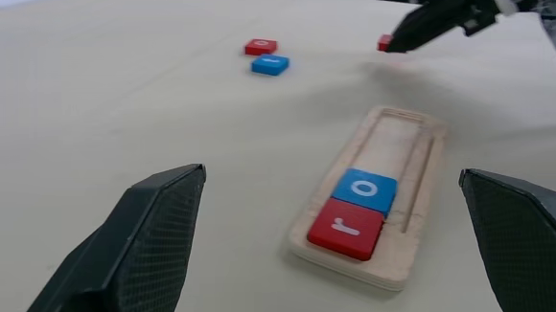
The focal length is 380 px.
[INFO] 3D distance between the blue block at (360, 188) and the red block at (346, 228) (centimetres): 3.3
[INFO] the blue block at (360, 188) distance to camera (centimetres): 20.7
[INFO] the red block at (346, 228) grasp width (centimetres): 3.1
[INFO] farther object (the red block at (346, 228) | the wooden tray): wooden tray
